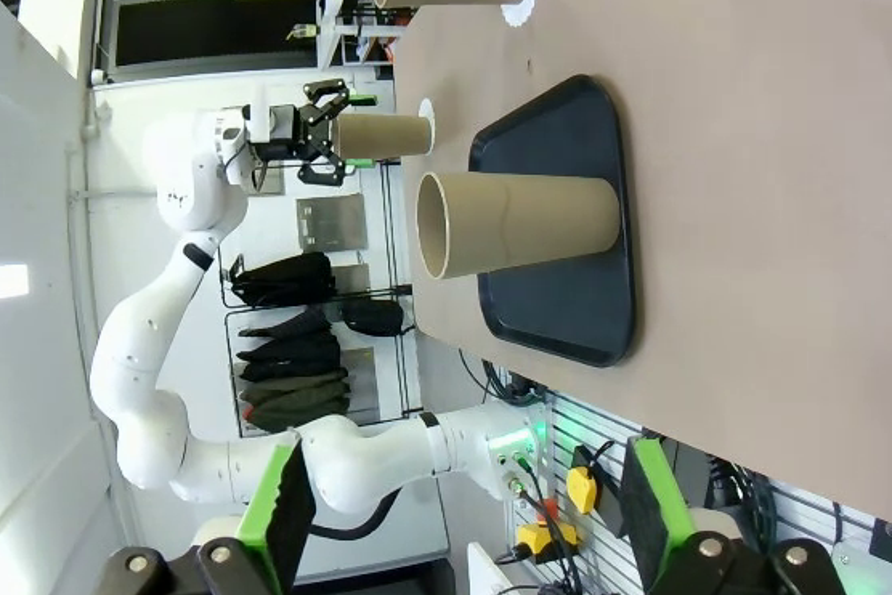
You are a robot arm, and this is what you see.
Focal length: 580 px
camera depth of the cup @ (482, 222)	43 cm
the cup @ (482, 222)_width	7 cm
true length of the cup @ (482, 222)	17 cm
